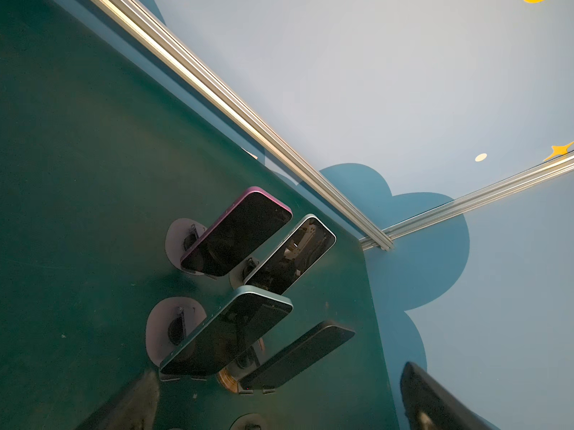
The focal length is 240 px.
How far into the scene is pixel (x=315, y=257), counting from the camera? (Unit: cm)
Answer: 36.0
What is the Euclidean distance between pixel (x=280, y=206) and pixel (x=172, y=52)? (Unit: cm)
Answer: 29.3
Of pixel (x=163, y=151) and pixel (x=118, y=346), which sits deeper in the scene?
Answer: pixel (x=163, y=151)
